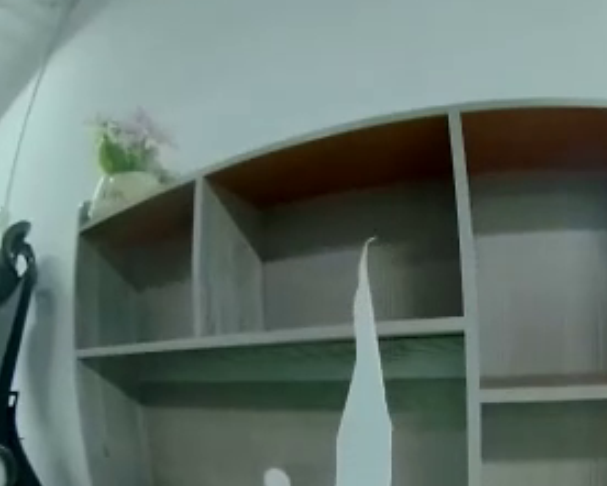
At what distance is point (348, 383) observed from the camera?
415 mm

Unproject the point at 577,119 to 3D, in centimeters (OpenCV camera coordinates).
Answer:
(26.5, -15.0, 28.0)

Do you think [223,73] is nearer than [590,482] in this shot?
No

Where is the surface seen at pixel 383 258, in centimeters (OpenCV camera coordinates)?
(10.6, 1.8, 44.4)

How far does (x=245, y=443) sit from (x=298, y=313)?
0.228m

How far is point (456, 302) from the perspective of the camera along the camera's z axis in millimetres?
382

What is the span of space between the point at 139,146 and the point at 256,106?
21.0 cm

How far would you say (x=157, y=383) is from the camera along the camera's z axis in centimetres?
58.9

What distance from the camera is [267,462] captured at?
0.444 meters

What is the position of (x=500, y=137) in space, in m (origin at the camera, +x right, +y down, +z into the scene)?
(0.206, -0.130, 0.337)

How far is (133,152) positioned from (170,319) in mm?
293

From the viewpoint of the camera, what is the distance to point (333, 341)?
0.336 metres

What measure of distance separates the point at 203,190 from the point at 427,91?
0.349 m

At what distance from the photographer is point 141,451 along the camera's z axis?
1.849 feet

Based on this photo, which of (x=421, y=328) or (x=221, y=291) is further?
(x=221, y=291)

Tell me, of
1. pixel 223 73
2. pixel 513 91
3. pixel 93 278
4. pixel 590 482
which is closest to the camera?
pixel 590 482

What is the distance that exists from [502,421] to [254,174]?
0.443 metres

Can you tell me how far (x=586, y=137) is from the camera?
0.298 meters

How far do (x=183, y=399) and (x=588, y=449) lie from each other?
2.094 feet

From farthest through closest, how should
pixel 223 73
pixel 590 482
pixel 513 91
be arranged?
pixel 223 73 > pixel 513 91 > pixel 590 482

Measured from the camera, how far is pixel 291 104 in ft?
1.979

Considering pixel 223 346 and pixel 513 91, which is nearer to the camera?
pixel 223 346

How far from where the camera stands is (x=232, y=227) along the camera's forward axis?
1.594ft
